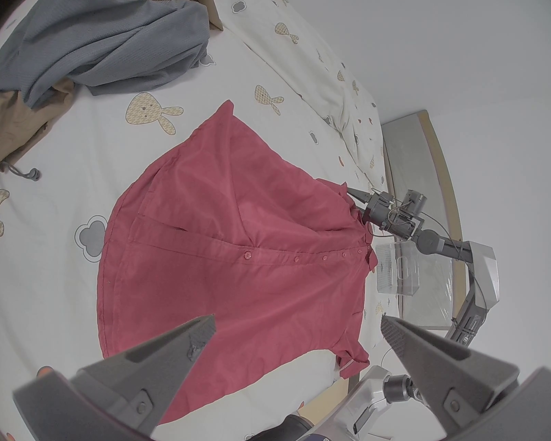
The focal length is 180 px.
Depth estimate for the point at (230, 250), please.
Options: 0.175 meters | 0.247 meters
0.247 meters
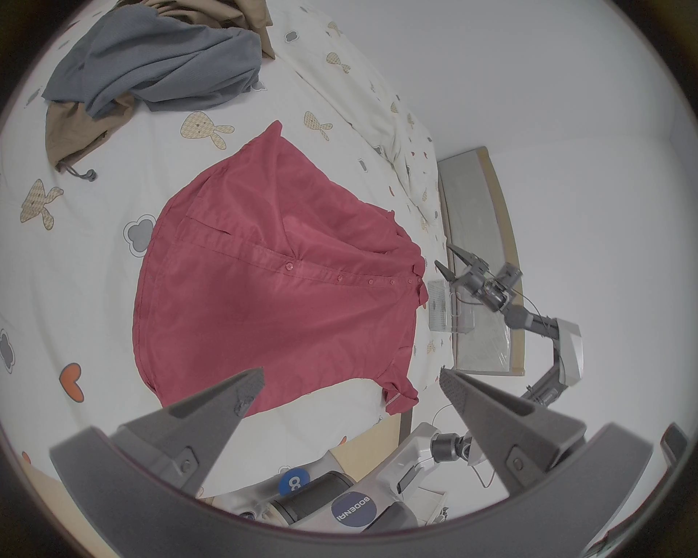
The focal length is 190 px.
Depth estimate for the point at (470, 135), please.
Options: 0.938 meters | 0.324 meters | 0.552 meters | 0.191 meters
0.938 meters
